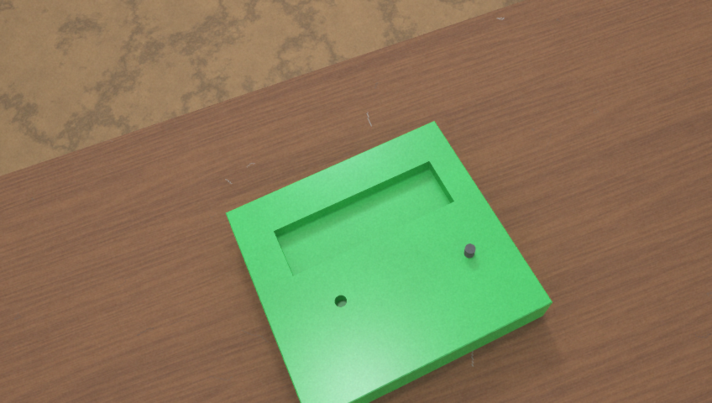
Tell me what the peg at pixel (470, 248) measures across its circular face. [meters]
0.005 m

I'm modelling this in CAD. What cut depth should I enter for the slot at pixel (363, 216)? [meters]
0.008 m

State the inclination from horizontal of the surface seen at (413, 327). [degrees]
0°

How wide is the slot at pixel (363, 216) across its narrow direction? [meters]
0.029 m

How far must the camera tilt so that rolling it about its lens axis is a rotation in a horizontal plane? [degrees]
27°

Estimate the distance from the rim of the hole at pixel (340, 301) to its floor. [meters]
0.008 m

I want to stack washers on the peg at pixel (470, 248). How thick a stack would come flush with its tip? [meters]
0.006 m

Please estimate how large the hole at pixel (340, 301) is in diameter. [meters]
0.006 m

